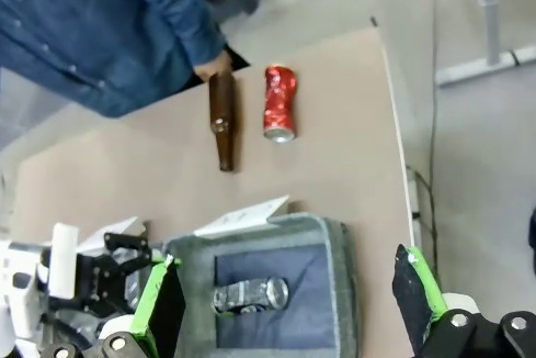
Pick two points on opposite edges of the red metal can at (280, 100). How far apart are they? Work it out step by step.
Physical size ≈ 13.3 cm
Edges: (279, 142), (281, 66)
Size in the image = √((281 - 279)² + (142 - 66)²) = 76 px
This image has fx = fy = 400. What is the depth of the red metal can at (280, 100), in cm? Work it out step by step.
Distance = focal length · physical size / size in the image = 400 · 13.3 / 76 = 70.0 cm
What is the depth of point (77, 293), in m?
0.422
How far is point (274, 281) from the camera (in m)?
0.579
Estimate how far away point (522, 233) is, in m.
1.162
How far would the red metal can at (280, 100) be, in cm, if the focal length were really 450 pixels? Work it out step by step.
Distance = focal length · physical size / size in the image = 450 · 13.3 / 76 = 78.8 cm
